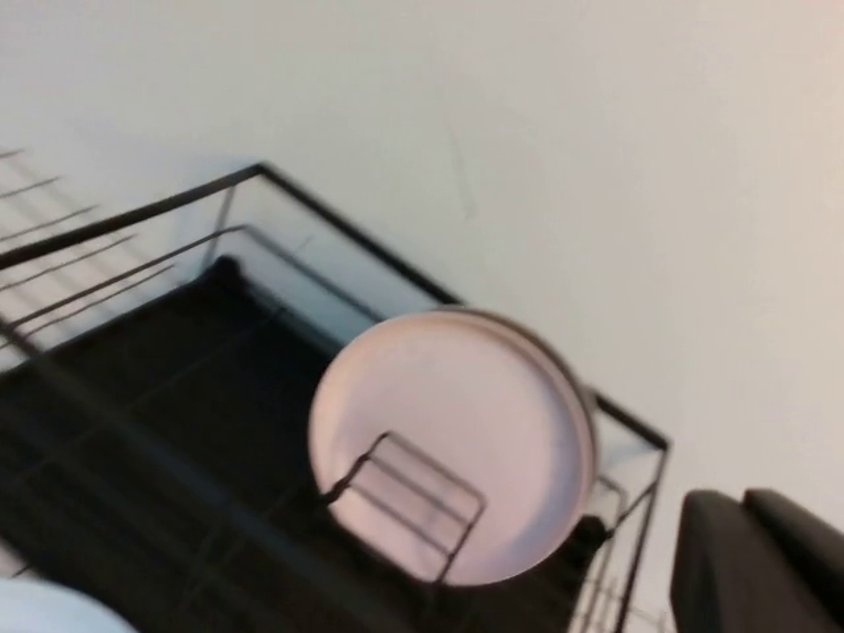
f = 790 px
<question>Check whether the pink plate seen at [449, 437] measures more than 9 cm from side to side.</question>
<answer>Yes.</answer>
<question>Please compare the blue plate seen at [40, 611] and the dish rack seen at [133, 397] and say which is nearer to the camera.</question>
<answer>blue plate</answer>
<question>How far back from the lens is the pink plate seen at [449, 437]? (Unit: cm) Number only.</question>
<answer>50.5</answer>
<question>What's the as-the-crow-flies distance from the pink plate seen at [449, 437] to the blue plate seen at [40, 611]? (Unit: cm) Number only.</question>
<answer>24.7</answer>
